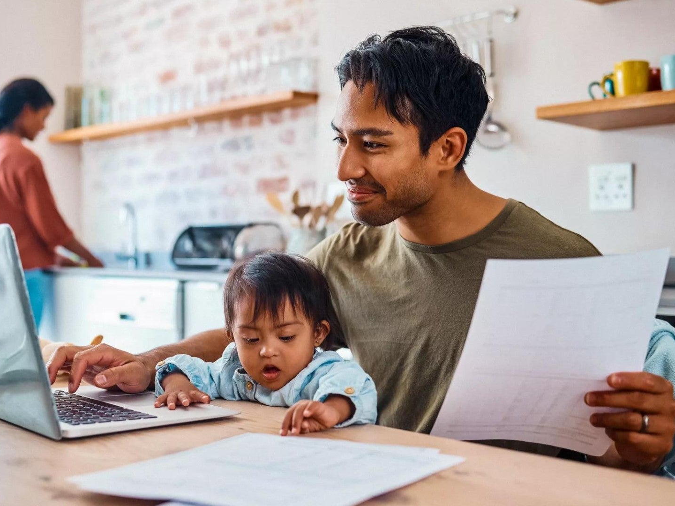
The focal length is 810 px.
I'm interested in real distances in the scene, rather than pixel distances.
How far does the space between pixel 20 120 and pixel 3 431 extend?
3021mm

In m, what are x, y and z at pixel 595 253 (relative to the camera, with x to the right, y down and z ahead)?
(0.47, 0.00, 1.51)

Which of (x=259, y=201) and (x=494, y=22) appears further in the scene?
(x=259, y=201)

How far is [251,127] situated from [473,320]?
3137 millimetres

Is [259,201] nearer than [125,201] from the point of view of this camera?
Yes

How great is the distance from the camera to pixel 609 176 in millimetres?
2591

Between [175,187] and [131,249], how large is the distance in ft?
1.67

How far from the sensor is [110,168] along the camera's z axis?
4.91 meters

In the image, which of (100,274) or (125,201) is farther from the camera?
(125,201)

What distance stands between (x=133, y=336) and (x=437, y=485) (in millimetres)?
2917

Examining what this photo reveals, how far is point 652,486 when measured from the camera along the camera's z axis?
78 cm

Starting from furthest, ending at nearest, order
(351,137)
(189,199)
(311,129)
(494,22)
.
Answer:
(189,199)
(311,129)
(494,22)
(351,137)

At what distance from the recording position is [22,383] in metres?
0.92

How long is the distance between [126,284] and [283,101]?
1.07 metres

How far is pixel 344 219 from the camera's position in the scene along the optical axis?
10.9 feet

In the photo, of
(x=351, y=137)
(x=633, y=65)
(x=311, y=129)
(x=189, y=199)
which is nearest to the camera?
(x=351, y=137)

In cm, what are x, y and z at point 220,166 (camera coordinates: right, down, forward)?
(-61, -45, 415)

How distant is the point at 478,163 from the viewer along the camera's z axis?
9.63ft

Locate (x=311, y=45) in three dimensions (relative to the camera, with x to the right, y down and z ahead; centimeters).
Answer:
(-12, -93, 363)

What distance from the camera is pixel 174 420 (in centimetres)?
102

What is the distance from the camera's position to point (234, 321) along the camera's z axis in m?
1.37

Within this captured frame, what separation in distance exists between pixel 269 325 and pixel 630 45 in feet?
5.77

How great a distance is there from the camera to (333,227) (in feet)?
10.6
